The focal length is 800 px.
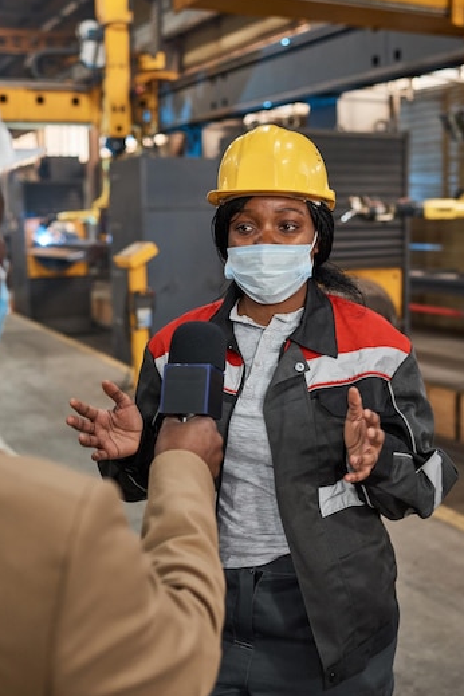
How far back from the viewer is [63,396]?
680 cm

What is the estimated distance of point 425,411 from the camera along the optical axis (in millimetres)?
1700

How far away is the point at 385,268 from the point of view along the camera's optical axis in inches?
244

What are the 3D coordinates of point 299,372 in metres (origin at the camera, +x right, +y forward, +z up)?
(0.13, 1.58, -0.05)

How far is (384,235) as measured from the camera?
616cm

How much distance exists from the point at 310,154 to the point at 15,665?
1.28 m

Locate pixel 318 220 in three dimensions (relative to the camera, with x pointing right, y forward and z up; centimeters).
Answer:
(20, 182, 29)

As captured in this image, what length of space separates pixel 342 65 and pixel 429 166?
4.16 m

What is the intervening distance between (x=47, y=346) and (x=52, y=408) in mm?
2806

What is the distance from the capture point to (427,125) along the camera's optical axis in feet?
34.5

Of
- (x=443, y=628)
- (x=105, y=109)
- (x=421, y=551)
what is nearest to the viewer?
(x=443, y=628)

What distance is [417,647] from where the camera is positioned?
3006 millimetres

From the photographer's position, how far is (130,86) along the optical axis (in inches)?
353

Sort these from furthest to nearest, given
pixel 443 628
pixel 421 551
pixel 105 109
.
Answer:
pixel 105 109 > pixel 421 551 > pixel 443 628

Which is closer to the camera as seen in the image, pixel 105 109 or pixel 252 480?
pixel 252 480

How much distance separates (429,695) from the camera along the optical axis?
274cm

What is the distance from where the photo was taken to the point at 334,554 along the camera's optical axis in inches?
60.7

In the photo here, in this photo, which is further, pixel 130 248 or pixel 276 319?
pixel 130 248

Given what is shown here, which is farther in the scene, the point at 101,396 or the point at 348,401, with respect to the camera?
the point at 101,396

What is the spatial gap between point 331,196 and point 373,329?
35 centimetres

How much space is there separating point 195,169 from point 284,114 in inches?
246

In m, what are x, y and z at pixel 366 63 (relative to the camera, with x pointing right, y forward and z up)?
(1.09, 6.41, 2.31)

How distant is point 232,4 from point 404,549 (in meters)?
3.10
